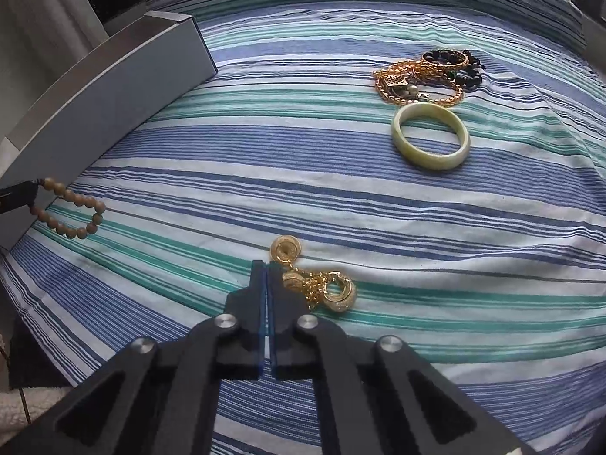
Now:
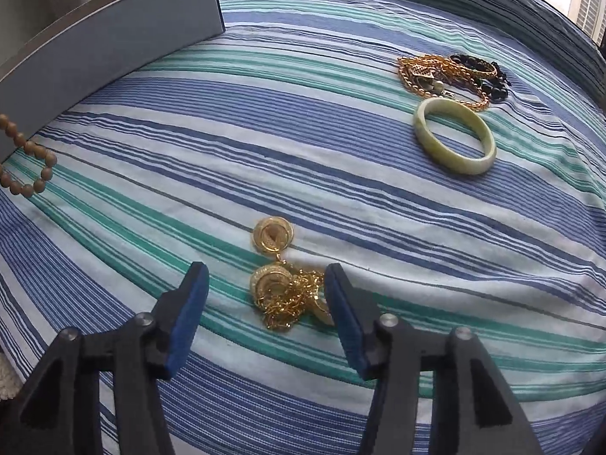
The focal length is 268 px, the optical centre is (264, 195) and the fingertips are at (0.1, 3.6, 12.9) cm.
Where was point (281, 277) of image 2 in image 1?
[296, 281]
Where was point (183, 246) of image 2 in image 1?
[218, 269]
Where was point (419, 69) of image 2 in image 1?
[393, 78]
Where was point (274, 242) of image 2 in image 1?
[287, 255]
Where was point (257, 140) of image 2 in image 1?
[263, 175]
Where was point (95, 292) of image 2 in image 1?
[152, 317]
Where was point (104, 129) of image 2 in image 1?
[130, 181]
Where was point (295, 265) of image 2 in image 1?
[306, 270]
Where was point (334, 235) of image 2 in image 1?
[334, 242]
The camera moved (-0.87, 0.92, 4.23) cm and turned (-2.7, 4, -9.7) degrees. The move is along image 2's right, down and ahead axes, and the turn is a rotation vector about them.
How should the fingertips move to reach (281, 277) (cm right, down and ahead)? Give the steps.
Same point in image 1: (296, 281)
Lens distortion: small
With the camera's turn undone = (296, 281) rotated by (2.7, -4, 9.7) degrees = (263, 270)
Disparity in x = 263 − 281 = -18 px
Pixels from centre = 263 − 264 = -1 px
Depth = (focal length × move right − pixels from centre × move ahead) / disparity = (268 × (-0.87) − (-1) × 4.23) / (-18) = (-233.16 − (-4.23)) / (-18) = -228.93 / (-18) = 12.7 cm
Right of the camera = (x − centre x) × depth / focal length = (281 − 264) × 12.7 / 268 = 0.8 cm
Down from the camera = (y − centre y) × depth / focal length = (277 − 195) × 12.7 / 268 = 3.9 cm
From the fingertips = (right, down, depth) − fingertips = (0.8, 3.9, 12.7) − (0.1, 3.6, 12.9) = (0.7, 0.3, -0.2) cm
If I closed now, would that point be between the fingertips? yes
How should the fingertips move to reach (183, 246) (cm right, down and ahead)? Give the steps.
Same point in image 1: (218, 269)
Lens distortion: small
With the camera's turn undone = (218, 269) rotated by (2.7, -4, 9.7) degrees = (188, 246)
Disparity in x = 188 − 183 = 5 px, too small to triangulate
Depth by eye ≈ 15.2 cm
Right of the camera ≈ -4.8 cm
Down from the camera ≈ 3.0 cm
From the fingertips = (right, down, depth) − fingertips = (-4.8, 3.0, 15.2) − (0.1, 3.6, 12.9) = (-4.9, -0.6, 2.3) cm
If I closed now, would that point be between the fingertips? no
